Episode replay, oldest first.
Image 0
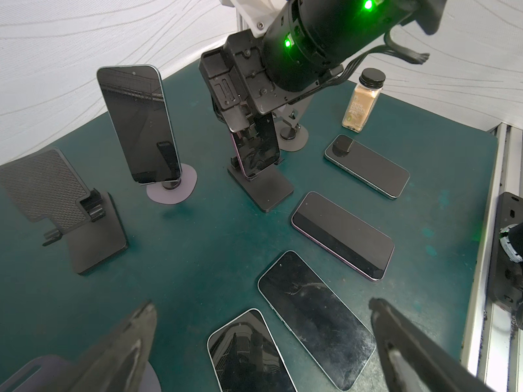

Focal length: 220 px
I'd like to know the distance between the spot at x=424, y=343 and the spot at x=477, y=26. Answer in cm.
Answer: 59.0
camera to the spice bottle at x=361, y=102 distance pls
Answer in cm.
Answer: 40.7
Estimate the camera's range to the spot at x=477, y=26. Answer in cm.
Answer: 39.8
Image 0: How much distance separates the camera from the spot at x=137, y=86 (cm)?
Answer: 26.1
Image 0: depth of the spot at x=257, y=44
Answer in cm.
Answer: 18.4
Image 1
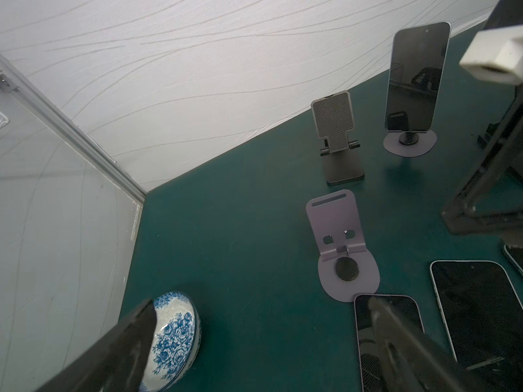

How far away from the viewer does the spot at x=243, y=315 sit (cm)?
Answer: 34.9
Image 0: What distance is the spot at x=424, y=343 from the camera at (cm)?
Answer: 7.0
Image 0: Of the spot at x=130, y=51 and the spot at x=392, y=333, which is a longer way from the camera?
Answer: spot at x=130, y=51
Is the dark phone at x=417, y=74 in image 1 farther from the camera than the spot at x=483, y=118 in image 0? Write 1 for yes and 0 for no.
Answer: 0
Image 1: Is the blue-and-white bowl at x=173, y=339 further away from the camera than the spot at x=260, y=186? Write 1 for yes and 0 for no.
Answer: 0
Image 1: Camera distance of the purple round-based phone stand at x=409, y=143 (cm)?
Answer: 41.3
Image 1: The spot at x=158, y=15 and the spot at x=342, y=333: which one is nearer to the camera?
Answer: spot at x=342, y=333
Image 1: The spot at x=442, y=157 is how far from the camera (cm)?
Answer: 37.5
